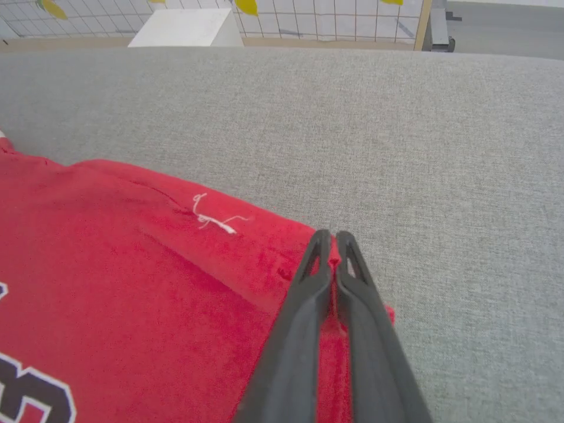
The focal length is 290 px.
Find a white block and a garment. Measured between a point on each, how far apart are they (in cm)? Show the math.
White block: at (177, 27), depth ~ 70.5 cm
Garment: at (120, 270), depth ~ 16.8 cm
Offset in the image plane ~ 54.3 cm
Depth offset = 70.5 - 16.8 = 53.7 cm
Distance = sqrt(offset in the image plane**2 + depth offset**2) = sqrt(54.3**2 + 53.7**2) = 76.4 cm
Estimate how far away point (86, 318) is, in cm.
15.7
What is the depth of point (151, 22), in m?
0.73
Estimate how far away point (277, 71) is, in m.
0.26
